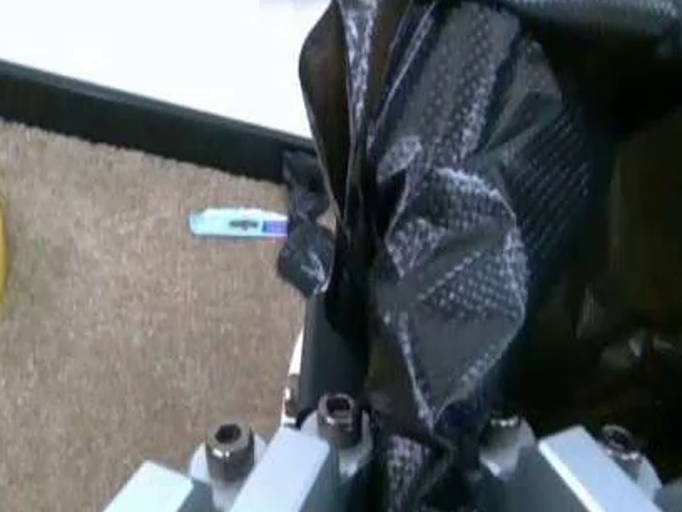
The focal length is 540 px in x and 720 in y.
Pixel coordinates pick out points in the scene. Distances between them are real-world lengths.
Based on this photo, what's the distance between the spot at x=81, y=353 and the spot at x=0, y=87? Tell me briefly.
Straight-line distance, the spot at x=81, y=353 to the spot at x=0, y=87: 202mm.
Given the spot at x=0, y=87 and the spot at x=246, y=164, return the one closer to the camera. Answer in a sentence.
Between the spot at x=0, y=87 and the spot at x=246, y=164, the one more in the foreground is the spot at x=0, y=87.
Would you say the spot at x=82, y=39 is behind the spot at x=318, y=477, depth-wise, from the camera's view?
Yes.
